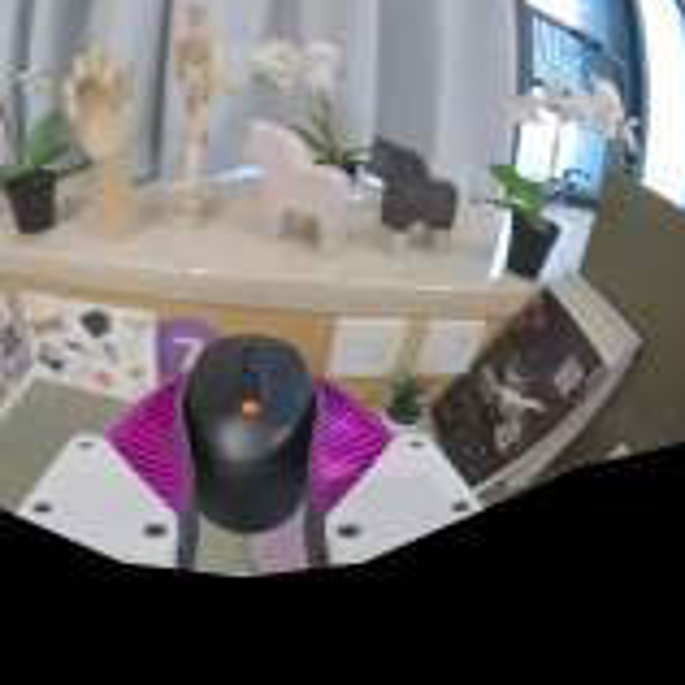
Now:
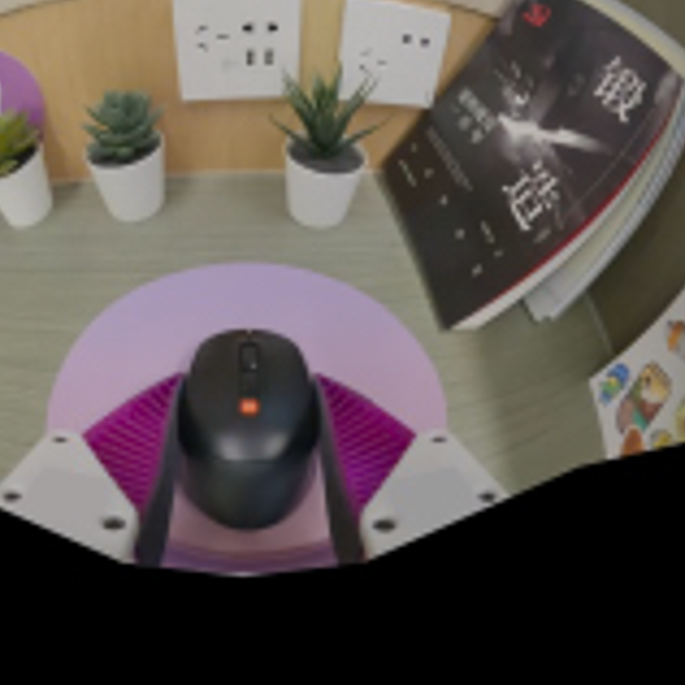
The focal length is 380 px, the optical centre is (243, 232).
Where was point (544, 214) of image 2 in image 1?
[511, 444]
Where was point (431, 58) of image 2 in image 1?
[471, 348]
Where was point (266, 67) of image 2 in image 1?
[379, 362]
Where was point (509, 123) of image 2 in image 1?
[505, 392]
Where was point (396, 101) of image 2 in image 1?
[447, 372]
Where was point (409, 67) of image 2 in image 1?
[457, 354]
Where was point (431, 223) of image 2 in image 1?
[455, 443]
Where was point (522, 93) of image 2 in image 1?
[517, 374]
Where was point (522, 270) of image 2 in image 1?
[496, 469]
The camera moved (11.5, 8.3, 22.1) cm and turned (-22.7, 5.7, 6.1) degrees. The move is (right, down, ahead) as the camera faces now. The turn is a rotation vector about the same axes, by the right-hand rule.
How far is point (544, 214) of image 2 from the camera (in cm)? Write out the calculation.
In image 1: (511, 444)
Lens distortion: too large to triangulate
Depth ≈ 17.3 cm
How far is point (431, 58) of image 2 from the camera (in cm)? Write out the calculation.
In image 1: (471, 348)
Lens distortion: too large to triangulate
Depth ≈ 25.4 cm
